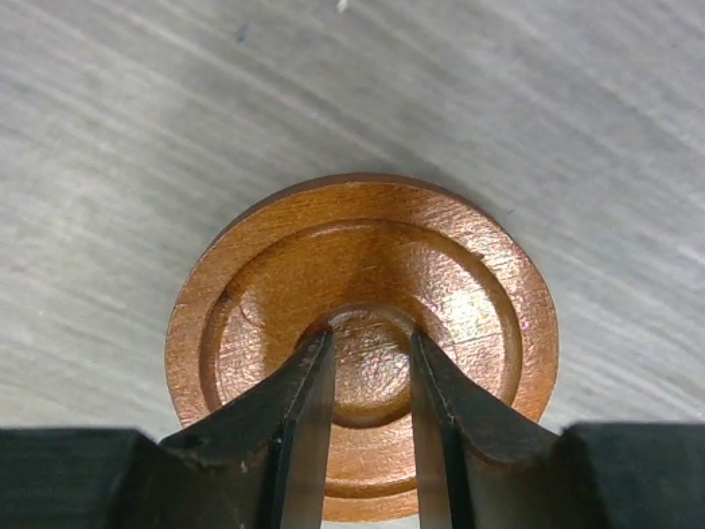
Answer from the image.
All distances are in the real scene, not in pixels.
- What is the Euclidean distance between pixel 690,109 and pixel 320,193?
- 3.9 in
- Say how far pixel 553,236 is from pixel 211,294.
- 3.7 in
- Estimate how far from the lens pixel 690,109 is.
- 5.3 in
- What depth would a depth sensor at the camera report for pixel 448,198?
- 5.2 in
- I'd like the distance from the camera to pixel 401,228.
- 5.3 in
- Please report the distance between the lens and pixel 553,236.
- 5.7 in
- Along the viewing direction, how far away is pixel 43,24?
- 4.9 in
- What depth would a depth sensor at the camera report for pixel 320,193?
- 5.2 in
